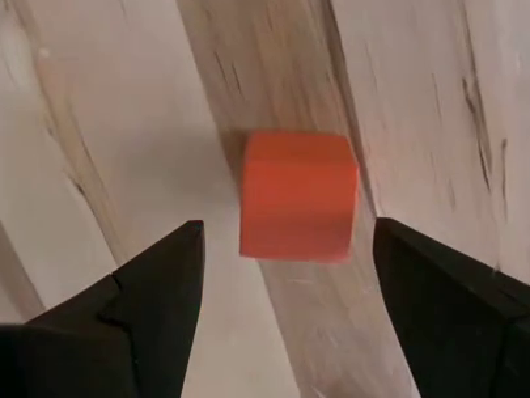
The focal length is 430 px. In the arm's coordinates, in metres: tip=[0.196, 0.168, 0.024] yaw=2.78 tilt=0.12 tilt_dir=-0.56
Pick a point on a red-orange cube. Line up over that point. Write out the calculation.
Red-orange cube: at (300, 166)
Where the gripper would land: (295, 229)
Gap right in the picture ≈ 0.000 m
Gap up in the picture ≈ 0.017 m
Picture right, in the arm's axes = (cos(yaw), sin(yaw)) = (cos(2.78), sin(2.78)) = (-0.935, 0.354)
Picture up, in the arm's axes = (-sin(yaw), cos(yaw)) = (-0.354, -0.935)
Move = gap right * picture right + gap up * picture up = 0.000 * (-0.935, 0.354) + 0.017 * (-0.354, -0.935) = (-0.006, -0.016) m
Target = tip + move = (0.196, 0.168) + (-0.006, -0.016) = (0.190, 0.152) m
Length of the move = sqrt((-0.006)^2 + (-0.016)^2) = 0.017 m
Lined up to begin with (within 0.02 m)? 0.017 < 0.02, so yes
